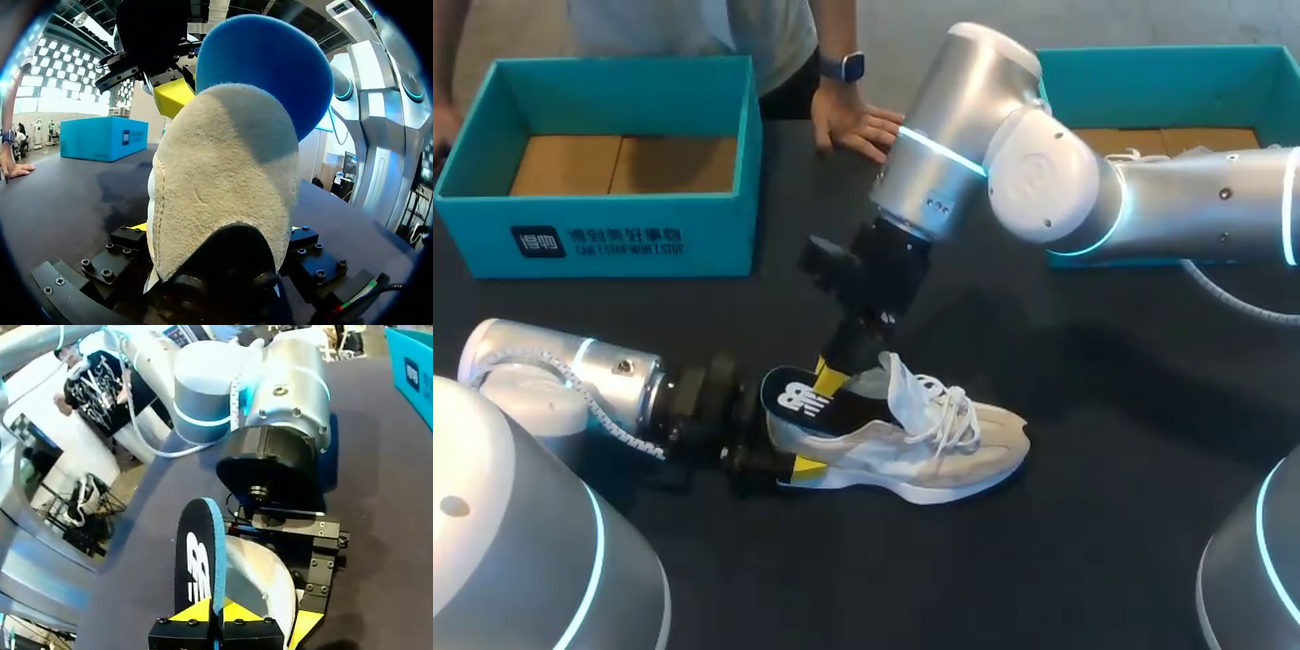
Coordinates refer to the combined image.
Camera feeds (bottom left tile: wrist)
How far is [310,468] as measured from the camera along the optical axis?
130 mm

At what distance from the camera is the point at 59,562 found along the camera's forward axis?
52.8 cm

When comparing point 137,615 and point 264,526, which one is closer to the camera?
point 264,526

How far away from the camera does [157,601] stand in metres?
0.252

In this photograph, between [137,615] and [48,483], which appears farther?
[48,483]

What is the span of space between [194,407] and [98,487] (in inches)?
76.68

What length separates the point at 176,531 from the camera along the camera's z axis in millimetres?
327

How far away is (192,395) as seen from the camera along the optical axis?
0.253 metres

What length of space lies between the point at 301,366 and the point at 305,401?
0.225ft

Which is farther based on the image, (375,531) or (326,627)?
(375,531)

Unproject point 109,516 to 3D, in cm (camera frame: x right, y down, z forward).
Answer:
(-126.6, 30.3, 223.7)

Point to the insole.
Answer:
(198, 556)

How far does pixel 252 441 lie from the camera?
0.424 feet

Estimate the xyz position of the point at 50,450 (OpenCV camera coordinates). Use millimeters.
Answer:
(-2093, -572, 2021)

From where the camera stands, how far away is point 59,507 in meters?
1.969

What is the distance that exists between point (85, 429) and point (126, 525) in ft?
9.365

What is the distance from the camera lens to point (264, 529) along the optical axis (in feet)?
0.553

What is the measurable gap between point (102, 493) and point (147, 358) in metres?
1.915
